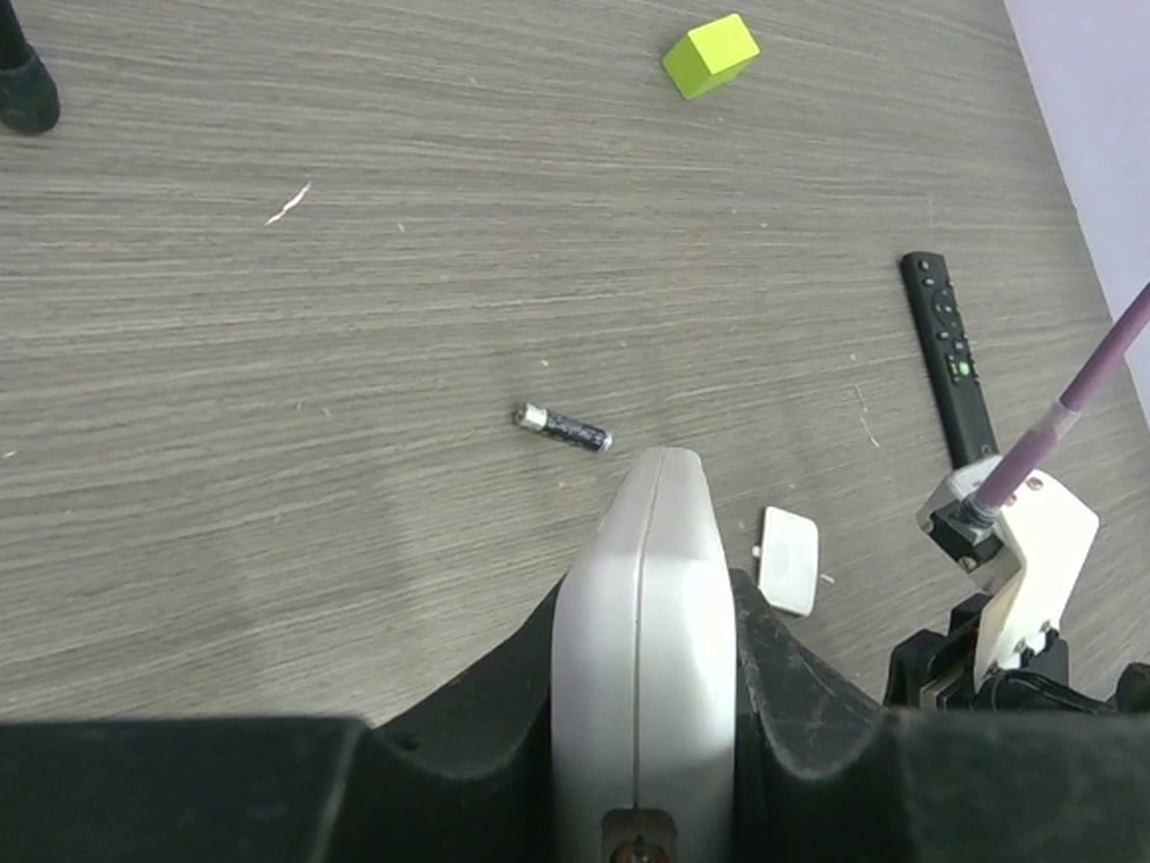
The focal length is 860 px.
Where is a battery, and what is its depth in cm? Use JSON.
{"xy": [535, 416], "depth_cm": 34.7}
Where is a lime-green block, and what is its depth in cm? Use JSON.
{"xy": [705, 60], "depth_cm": 44.4}
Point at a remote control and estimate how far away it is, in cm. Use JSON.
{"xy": [943, 341], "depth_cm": 53.8}
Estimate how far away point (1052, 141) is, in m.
0.761
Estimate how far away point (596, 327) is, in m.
0.388
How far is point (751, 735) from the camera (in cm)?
7.5
